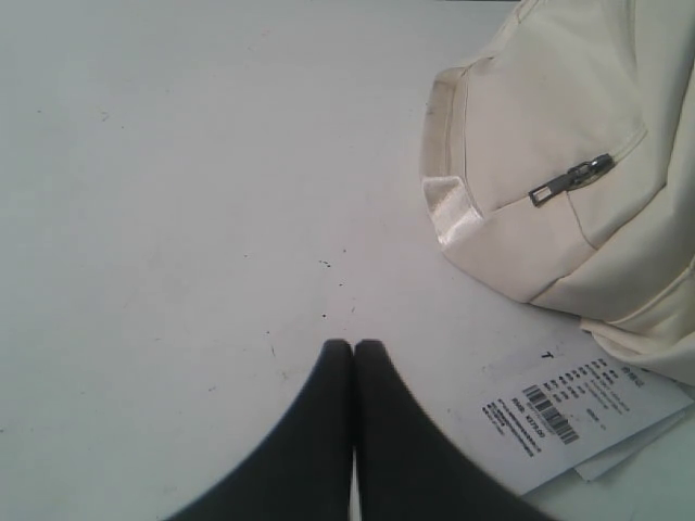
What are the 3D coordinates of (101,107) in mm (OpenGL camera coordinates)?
(-151, 79, -334)

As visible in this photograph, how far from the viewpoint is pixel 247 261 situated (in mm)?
230

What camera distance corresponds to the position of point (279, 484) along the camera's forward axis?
66 mm

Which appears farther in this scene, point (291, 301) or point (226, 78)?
point (226, 78)

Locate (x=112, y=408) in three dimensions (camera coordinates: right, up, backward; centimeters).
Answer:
(-7.5, -5.5, -17.3)

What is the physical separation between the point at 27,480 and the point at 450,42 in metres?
0.420

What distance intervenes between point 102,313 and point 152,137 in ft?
0.450

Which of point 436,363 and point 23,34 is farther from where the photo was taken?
point 23,34

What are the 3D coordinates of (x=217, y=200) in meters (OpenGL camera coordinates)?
(-0.063, 0.018, -0.264)

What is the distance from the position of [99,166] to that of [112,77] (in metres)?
0.116

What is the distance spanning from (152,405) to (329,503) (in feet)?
0.428

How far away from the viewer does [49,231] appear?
0.240 metres

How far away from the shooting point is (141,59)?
39.6 centimetres

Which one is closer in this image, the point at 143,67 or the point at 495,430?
the point at 495,430

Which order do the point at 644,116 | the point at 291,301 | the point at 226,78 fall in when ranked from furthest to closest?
1. the point at 226,78
2. the point at 291,301
3. the point at 644,116

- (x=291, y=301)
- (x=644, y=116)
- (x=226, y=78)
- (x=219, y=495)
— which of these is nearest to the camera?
(x=219, y=495)

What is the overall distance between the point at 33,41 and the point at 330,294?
13.62 inches

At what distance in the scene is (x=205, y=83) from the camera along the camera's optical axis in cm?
37.0

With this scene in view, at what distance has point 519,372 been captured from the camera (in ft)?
0.631

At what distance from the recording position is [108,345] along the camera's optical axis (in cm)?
19.2

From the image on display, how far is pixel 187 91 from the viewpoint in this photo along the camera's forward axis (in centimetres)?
35.8

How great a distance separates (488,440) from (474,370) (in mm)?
26

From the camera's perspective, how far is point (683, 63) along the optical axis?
0.144 metres
